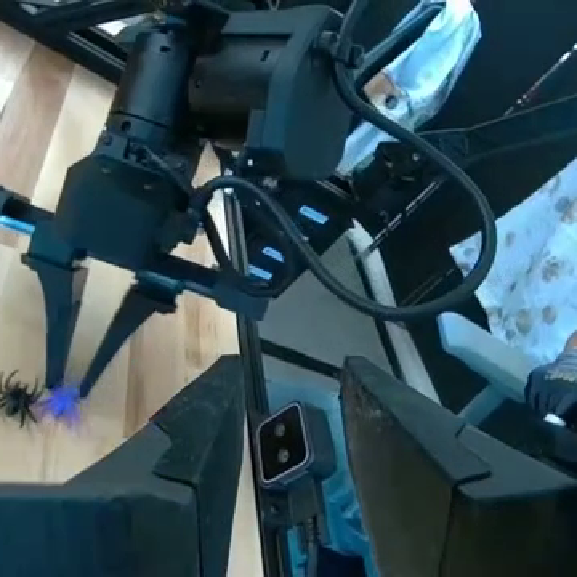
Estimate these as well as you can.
Prompt: How far is the black spider from where the fingertips are? Report lengths in cm. A rough figure will do. Number only.
Response: 23

